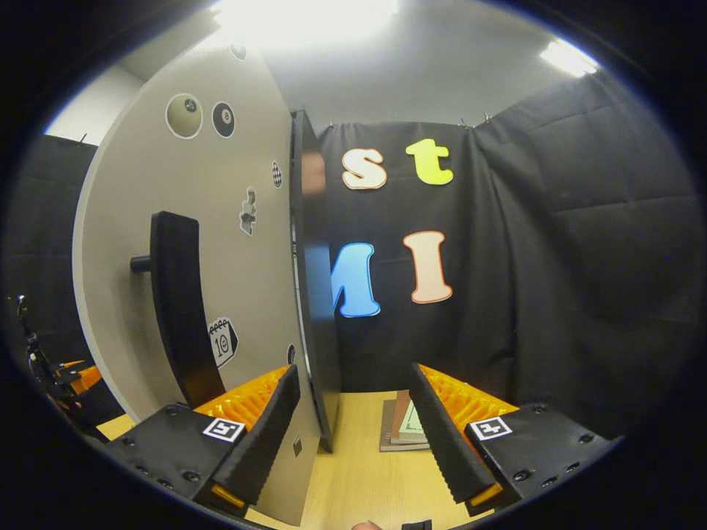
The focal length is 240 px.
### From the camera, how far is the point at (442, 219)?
~80.5 cm

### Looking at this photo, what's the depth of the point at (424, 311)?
~78.8 cm

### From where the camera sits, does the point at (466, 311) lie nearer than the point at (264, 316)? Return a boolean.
False

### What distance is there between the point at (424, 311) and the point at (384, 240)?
~31.5 cm

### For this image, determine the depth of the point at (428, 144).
~83.1 cm

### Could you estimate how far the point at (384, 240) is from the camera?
~80.3 cm

